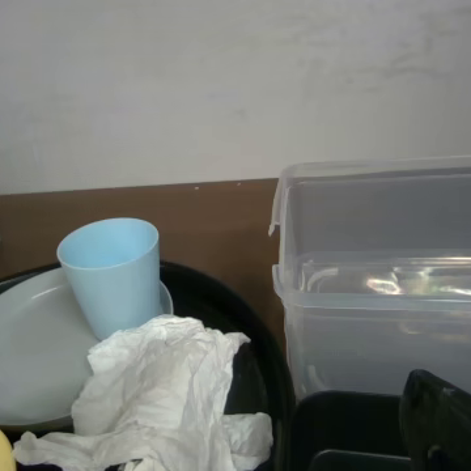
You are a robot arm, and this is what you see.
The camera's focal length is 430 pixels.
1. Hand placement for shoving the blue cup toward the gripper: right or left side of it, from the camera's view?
left
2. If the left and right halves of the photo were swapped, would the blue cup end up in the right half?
yes
